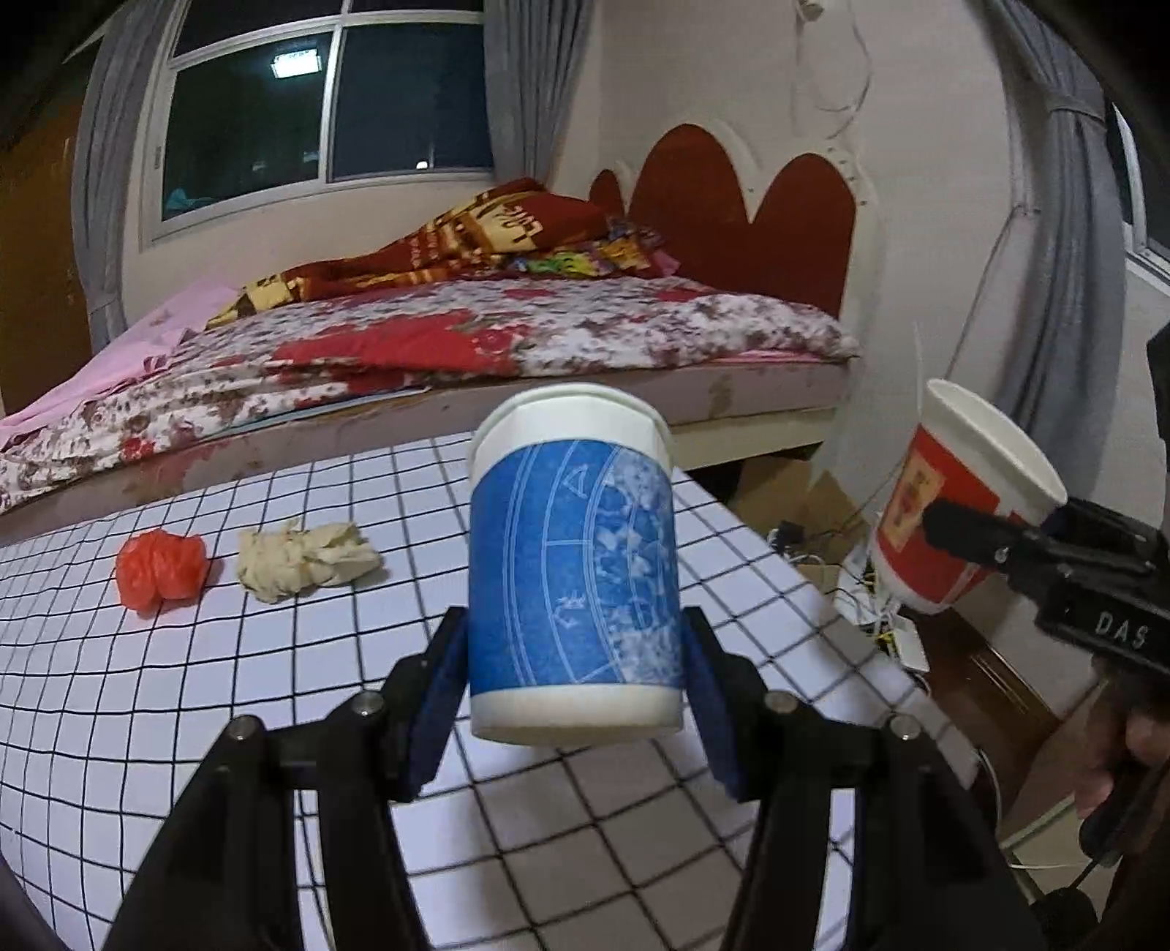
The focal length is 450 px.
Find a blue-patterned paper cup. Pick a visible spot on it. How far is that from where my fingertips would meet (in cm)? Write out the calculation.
Where the fingertips would meet: at (570, 616), depth ~ 13.1 cm
Blue-patterned paper cup: at (575, 658), depth ~ 8.6 cm
Ahead = object depth - fingertip depth = 8.6 - 13.1 = -4.5 cm
Right of the fingertips ~ 0.1 cm
Down from the fingertips ~ -0.3 cm
Distance = sqrt(ahead**2 + right**2 + down**2) = sqrt((-4.5)**2 + 0.1**2 + (-0.3)**2) = 4.5 cm
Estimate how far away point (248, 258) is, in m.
1.265
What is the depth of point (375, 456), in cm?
43.4
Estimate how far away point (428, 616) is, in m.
0.267
